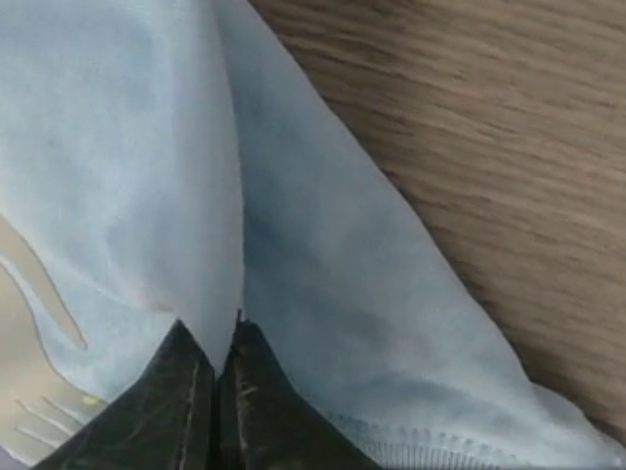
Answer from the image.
Q1. Estimate the distance from the camera to the garment @ (65, 24). Use centimetres. Answer in JSON.
A1. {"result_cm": 13.6}

Q2. Please report the distance between the lens and the spot at pixel (439, 186). Use centimetres. Answer in JSON.
A2. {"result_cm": 15.5}

Q3. Distance between the spot at pixel (112, 211) and the spot at pixel (260, 149) please
Use centimetres. Answer in JSON.
A3. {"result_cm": 2.8}

Q4. distance camera the spot at pixel (57, 332)
Use centimetres. Answer in JSON.
A4. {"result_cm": 16.6}

Q5. Based on this photo, what's the distance between the spot at pixel (389, 63) and the garment @ (65, 24)? Use centimetres. Answer in JSON.
A5. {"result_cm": 5.5}

Q6. How far is the spot at pixel (260, 149) from me, looking through this camera? Use centimetres. Answer in JSON.
A6. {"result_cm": 14.8}

Q7. Could you estimate how far the spot at pixel (474, 104) is from the camera? Use centimetres. Answer in JSON.
A7. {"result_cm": 14.8}

